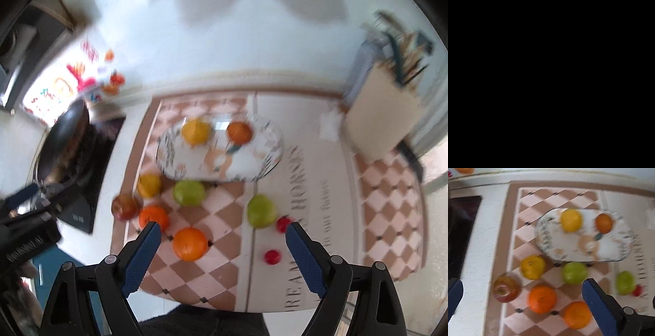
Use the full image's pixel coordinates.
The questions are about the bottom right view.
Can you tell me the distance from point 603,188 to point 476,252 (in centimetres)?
47.9

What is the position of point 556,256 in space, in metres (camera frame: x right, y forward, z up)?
(0.012, 0.366, -0.011)

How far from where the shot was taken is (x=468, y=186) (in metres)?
0.467

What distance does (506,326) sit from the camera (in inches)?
12.38

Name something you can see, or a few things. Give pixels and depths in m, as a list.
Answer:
- oval plate (613, 251): 0.389 m
- orange fruit (604, 223): 0.369 m
- checked mat (521, 328): 0.315 m
- yellow fruit (571, 220): 0.358 m

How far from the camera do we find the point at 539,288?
31.7cm

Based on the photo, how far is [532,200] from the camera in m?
0.451

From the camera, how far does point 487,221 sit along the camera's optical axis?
1.365 feet

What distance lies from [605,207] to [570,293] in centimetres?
29.2

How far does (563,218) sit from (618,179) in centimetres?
30.9

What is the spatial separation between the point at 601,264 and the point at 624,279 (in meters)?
0.079

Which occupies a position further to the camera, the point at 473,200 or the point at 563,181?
the point at 563,181

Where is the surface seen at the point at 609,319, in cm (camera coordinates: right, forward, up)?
(3.6, 7.9, -4.1)

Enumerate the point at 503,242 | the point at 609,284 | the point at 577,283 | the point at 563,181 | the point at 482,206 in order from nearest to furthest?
the point at 577,283, the point at 609,284, the point at 503,242, the point at 482,206, the point at 563,181

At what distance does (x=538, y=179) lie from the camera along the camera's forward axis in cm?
47.7

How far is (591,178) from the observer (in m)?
0.471

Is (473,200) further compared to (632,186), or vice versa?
(632,186)

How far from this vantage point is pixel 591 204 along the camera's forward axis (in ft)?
1.497
